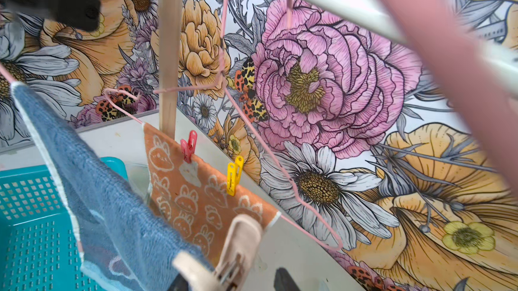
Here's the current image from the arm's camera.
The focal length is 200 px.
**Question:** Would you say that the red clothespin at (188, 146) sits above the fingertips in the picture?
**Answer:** Yes.

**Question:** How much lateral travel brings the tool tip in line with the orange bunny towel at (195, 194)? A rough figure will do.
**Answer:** 7 cm left, roughly.

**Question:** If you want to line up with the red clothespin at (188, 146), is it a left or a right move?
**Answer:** Confirmed: left.

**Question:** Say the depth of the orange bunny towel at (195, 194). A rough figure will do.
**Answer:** Around 37 cm.

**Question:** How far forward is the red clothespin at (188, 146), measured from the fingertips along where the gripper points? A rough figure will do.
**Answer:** 21 cm forward.

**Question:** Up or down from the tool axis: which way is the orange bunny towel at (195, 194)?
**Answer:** The gripper should go down.

